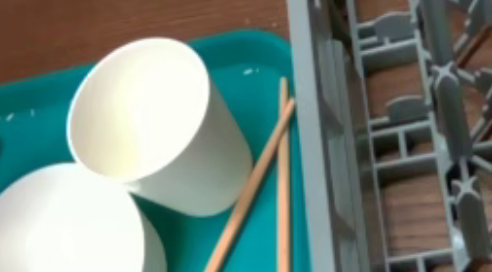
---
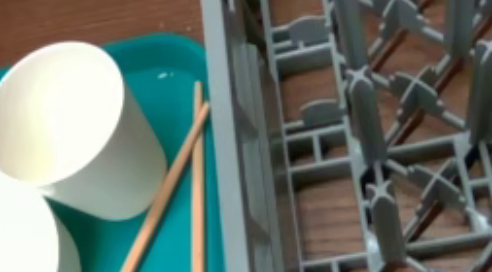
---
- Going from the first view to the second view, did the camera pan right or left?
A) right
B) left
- A) right
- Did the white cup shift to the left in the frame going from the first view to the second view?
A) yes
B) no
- A) yes
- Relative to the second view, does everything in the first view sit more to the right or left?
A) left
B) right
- B) right
